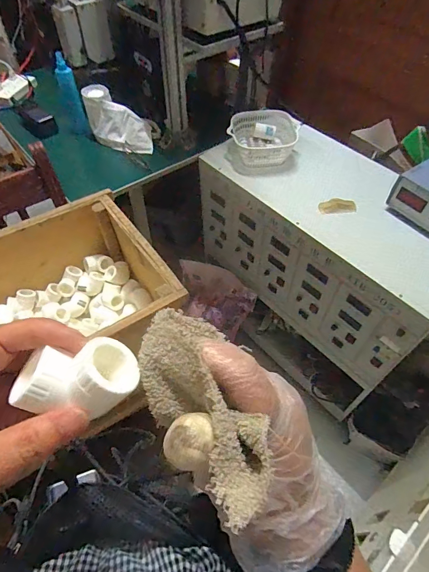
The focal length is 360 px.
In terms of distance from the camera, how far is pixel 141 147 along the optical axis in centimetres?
104.8

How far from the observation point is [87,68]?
108.6 cm

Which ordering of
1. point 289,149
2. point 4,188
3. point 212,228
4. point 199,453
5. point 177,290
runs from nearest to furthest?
1. point 199,453
2. point 177,290
3. point 4,188
4. point 289,149
5. point 212,228

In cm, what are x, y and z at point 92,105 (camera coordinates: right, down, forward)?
(-34.3, -51.0, 102.5)

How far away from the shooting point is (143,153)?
40.78 inches

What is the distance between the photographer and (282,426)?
0.177 metres

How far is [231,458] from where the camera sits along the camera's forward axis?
0.499ft

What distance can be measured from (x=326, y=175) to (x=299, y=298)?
33.6cm

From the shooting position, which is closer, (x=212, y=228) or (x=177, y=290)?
(x=177, y=290)

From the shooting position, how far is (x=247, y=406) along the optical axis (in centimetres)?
17.0

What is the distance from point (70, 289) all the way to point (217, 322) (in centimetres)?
72.3

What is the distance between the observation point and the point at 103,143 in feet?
3.457

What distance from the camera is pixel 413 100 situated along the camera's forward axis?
981mm

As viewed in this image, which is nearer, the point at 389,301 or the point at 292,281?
the point at 389,301

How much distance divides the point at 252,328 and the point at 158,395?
1.308m

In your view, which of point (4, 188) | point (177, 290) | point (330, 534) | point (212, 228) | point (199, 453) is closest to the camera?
point (199, 453)

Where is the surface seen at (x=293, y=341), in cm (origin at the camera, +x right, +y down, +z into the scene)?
(29.8, 20.8, 137.2)

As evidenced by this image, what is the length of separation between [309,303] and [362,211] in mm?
281

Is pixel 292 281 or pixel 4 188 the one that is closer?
pixel 4 188

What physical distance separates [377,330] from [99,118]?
93.2 centimetres

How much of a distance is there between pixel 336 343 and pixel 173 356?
3.047ft

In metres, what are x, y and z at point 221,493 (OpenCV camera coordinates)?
(0.003, 0.081, 0.141)

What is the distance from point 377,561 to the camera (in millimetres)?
674
